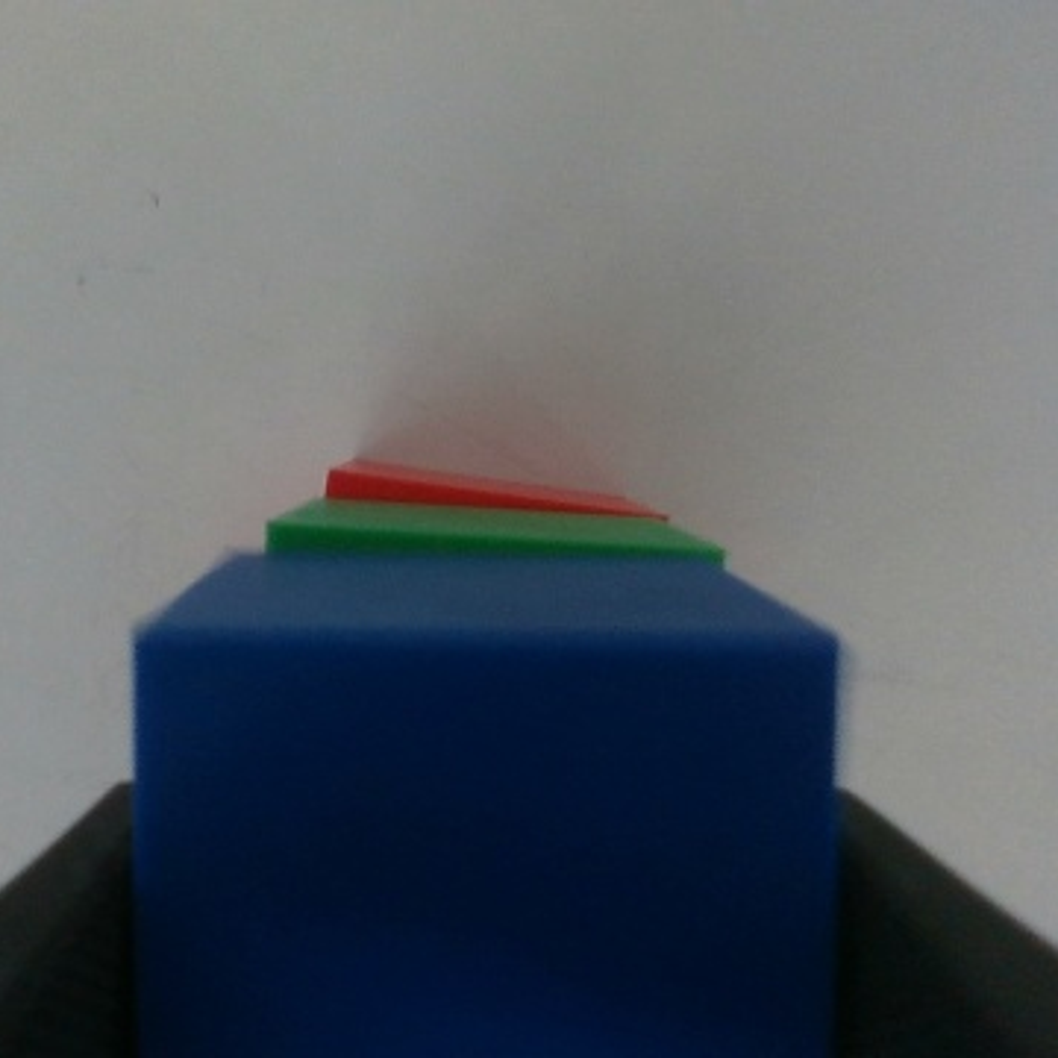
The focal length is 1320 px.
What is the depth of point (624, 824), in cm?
9.9
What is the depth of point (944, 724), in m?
0.24
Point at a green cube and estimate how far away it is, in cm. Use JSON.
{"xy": [492, 536], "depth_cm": 16.8}
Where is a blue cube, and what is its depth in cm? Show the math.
Position in the image: (489, 794)
Opposite edges: (136, 806), (833, 806)
Size in the image = 833 − 136 = 697 px
Actual size ≈ 5.2 cm
Distance from the camera = focal length × actual size ÷ size in the image = 1320 × 5.2 ÷ 697 = 9.8 cm
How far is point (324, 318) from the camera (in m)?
0.24
